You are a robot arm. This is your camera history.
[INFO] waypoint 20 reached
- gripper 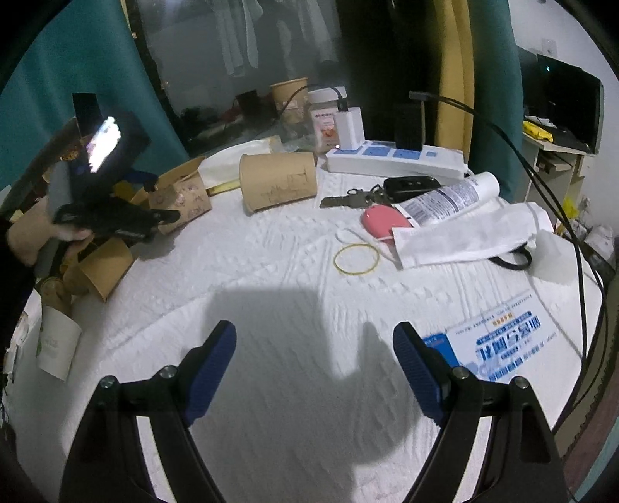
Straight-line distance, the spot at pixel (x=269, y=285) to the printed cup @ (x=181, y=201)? 0.200 m
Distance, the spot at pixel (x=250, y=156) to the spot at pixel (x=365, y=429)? 0.283 m
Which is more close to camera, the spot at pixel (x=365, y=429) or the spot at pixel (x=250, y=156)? The spot at pixel (x=365, y=429)
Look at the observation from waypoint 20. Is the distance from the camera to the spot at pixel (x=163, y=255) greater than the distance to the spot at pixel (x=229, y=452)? Yes
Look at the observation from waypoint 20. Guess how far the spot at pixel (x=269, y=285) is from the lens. 0.203 m
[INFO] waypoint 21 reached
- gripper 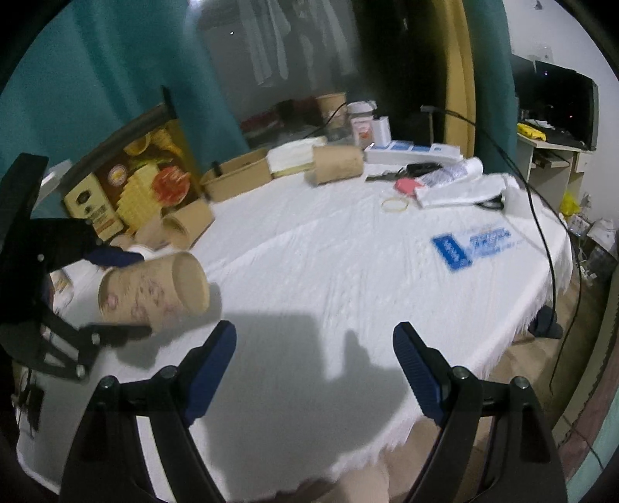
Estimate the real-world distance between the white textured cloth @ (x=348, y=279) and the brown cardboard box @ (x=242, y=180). 0.353 m
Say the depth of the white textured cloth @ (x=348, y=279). 0.241 m
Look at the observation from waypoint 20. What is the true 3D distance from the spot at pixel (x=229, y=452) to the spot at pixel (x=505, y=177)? 0.879 m
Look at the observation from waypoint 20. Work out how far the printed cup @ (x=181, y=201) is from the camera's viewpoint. 0.290 m
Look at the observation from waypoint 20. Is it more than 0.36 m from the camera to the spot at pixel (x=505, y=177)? Yes
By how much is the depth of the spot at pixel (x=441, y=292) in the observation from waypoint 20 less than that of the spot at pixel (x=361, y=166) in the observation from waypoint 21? 0.225 m
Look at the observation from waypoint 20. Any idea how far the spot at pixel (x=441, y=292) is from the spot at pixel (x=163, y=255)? 0.326 m
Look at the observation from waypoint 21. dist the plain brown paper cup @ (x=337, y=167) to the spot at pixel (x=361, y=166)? 0.043 m
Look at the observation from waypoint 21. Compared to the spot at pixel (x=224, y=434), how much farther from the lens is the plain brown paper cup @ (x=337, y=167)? 0.236 m
